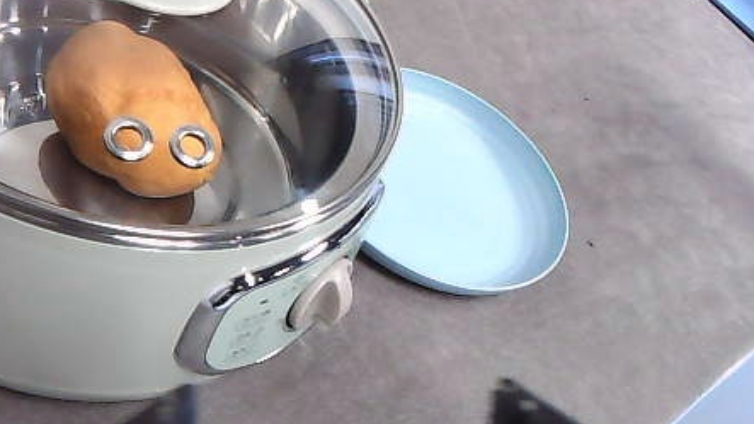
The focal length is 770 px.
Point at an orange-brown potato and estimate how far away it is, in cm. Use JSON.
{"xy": [131, 104], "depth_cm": 35.7}
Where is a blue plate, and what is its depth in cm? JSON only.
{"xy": [470, 191], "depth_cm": 56.0}
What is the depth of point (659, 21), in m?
0.871
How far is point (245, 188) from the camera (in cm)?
43.1
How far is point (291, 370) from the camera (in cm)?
41.6
